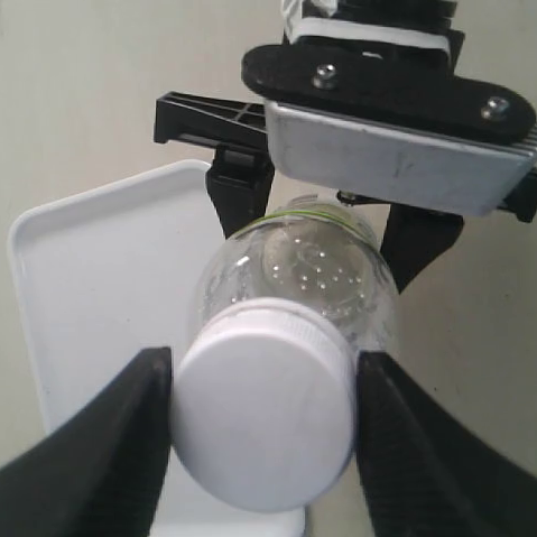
Is the fingertip distance to the white bottle cap located at <264, 400> shorter than 0.03 m? Write 1 for yes and 0 for no.
1
